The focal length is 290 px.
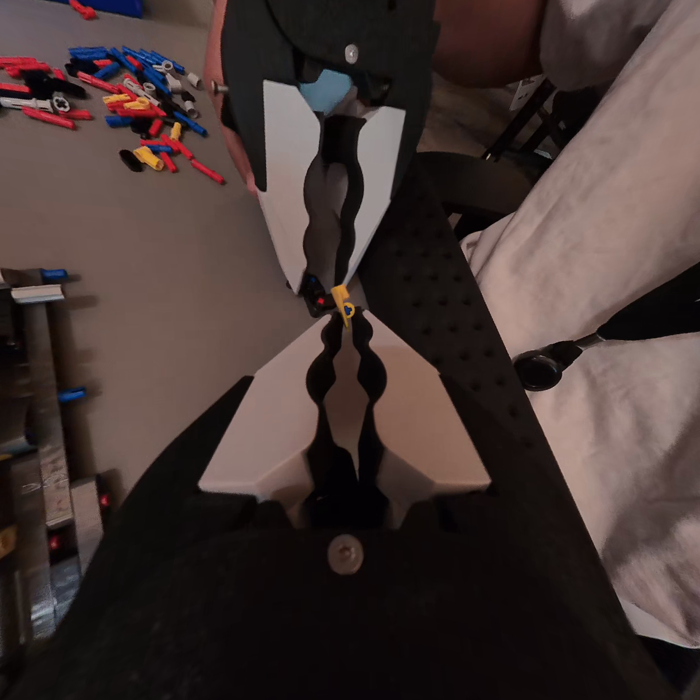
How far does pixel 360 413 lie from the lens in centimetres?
18.0

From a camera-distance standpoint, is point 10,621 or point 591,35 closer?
point 10,621

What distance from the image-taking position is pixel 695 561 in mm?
154

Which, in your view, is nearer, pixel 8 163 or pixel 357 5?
pixel 357 5

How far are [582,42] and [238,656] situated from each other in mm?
385

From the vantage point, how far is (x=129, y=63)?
0.218m

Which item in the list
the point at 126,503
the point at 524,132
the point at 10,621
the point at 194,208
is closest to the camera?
the point at 126,503

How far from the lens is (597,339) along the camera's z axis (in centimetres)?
18.7

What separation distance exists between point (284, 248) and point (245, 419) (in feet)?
0.365

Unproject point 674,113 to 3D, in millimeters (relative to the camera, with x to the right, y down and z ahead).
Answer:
(178, -130, 161)

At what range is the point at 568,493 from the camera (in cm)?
18.5

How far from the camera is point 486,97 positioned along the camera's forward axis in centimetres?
228.7

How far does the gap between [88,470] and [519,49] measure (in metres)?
0.414

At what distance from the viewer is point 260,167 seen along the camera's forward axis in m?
0.132

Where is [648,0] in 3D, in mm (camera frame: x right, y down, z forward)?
(197, -231, 194)

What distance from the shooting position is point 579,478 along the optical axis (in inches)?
8.40

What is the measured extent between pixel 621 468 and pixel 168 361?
0.917ft

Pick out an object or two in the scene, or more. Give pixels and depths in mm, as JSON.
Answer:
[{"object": "plain grey-beige table", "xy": [152, 234], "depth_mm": 178}]
